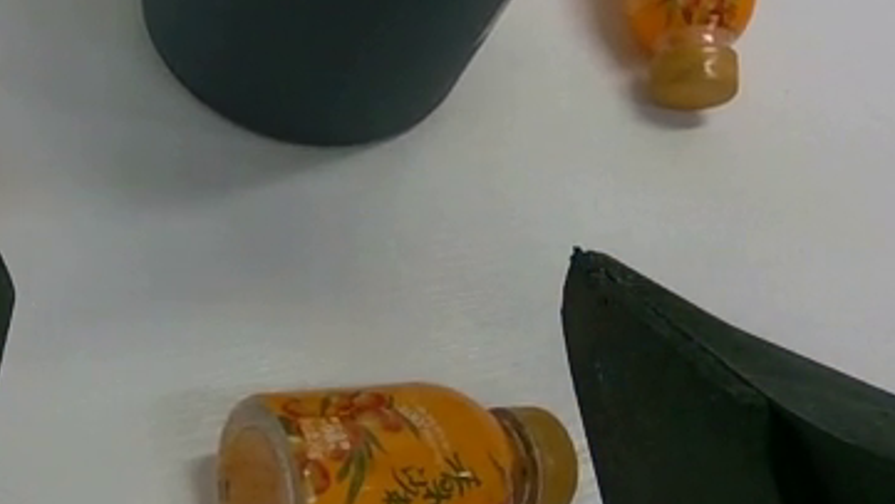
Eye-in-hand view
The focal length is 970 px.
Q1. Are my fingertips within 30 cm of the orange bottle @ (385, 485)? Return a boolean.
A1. true

